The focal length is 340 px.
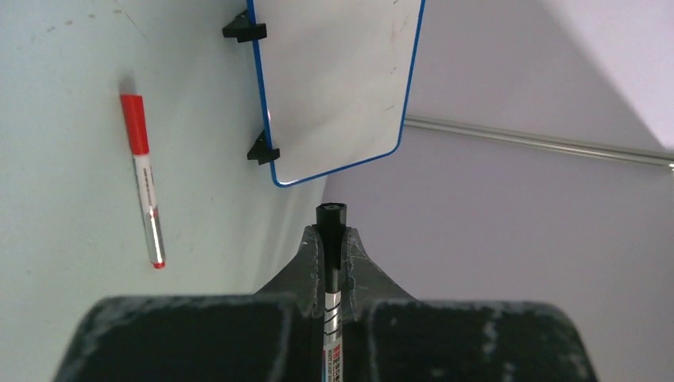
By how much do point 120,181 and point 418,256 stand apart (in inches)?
30.59

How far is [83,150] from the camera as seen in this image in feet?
0.66

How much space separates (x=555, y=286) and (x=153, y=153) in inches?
36.96

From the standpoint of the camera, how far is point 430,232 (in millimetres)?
915

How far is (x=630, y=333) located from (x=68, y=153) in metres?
1.10

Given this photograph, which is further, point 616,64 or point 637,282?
point 637,282

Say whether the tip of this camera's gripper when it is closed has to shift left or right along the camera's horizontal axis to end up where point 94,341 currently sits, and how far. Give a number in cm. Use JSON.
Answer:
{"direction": "left", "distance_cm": 2.1}

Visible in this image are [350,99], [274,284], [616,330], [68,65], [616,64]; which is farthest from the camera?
[616,330]

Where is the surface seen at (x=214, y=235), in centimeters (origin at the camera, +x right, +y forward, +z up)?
(-13.9, 38.0, -4.9)

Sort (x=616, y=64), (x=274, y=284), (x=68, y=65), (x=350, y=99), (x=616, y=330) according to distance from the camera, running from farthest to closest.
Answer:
1. (x=616, y=330)
2. (x=616, y=64)
3. (x=350, y=99)
4. (x=68, y=65)
5. (x=274, y=284)

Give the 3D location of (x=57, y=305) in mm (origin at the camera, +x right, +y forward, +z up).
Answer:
(-168, 202, -68)

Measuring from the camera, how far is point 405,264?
896 millimetres

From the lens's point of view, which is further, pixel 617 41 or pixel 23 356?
pixel 617 41

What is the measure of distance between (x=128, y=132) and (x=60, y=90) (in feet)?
0.17

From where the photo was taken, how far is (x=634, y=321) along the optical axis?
0.81 meters

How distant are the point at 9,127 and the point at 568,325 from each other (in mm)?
223

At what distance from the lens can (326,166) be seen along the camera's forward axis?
49.9 centimetres

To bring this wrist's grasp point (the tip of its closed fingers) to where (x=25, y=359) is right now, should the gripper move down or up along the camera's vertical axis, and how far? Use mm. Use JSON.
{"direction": "down", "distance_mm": 74}

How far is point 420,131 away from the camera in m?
1.00

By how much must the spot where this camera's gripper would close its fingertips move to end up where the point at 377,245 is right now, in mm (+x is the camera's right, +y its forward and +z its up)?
(102, 768, -125)

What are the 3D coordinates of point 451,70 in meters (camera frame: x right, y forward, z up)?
(0.260, 0.788, 0.280)

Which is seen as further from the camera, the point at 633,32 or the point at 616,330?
the point at 616,330

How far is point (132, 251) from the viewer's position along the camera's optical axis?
0.837 feet

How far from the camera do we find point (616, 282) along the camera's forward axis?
83.6 centimetres

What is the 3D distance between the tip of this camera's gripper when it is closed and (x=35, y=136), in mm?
161

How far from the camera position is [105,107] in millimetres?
209

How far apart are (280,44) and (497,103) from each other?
0.68 m
